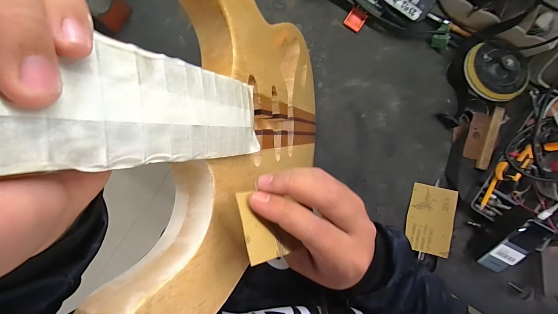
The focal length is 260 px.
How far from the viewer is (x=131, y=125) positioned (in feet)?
0.38

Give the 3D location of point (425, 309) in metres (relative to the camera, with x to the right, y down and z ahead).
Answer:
(0.141, 0.146, 0.254)

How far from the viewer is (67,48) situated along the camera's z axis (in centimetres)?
8.5

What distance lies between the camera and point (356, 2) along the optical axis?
0.52 metres

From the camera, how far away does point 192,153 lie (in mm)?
154

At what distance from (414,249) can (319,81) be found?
0.40 metres

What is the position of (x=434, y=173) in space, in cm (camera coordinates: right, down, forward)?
(32.4, 3.5, 55.0)

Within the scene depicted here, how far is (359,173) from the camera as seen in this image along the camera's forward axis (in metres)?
0.54

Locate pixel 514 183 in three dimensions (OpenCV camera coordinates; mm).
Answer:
(451, 50, 505)

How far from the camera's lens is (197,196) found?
19.1cm

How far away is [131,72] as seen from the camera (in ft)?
0.38

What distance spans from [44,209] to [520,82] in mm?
686

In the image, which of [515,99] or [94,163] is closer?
[94,163]

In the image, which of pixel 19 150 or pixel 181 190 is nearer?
pixel 19 150

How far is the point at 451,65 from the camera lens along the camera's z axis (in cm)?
54.3

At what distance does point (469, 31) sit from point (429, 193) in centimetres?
32.4

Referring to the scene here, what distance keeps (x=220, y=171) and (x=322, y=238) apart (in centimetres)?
8.7

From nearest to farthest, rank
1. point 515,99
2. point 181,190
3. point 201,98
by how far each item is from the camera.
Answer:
point 201,98
point 181,190
point 515,99

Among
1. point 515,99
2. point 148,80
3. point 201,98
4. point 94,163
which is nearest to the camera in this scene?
point 94,163

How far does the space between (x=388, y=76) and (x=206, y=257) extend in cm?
51.3

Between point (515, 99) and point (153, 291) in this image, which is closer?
point (153, 291)

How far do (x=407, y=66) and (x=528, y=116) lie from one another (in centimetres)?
25.2

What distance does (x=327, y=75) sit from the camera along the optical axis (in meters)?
0.55
